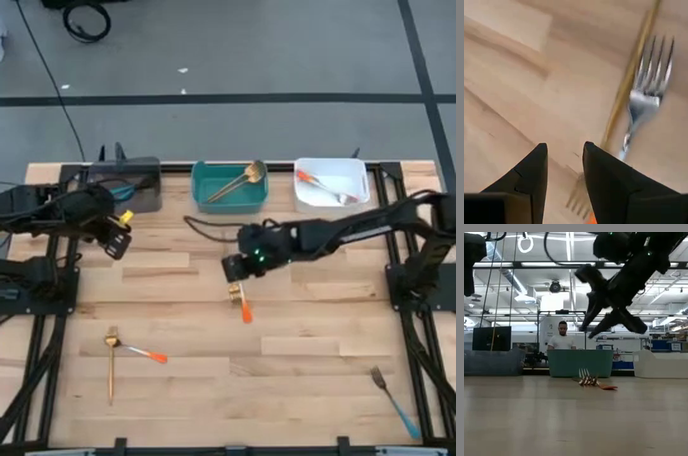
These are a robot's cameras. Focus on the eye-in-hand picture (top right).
Operator: How far must you still advance to be level with the gold utensil near (629,85) in inches? Return JSON.
Robot: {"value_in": 2.9}
Operator: How far left/right must the TCP travel to sit in line with the gold utensil near (629,85) in inches? Return JSON. Count right as positive.
Robot: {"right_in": 2.3}
Operator: From the wrist camera's point of view, how high or low is the gold utensil near (629,85) relative to the gripper's aim in inches? Return JSON. Count up as positive.
Robot: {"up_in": 0.7}
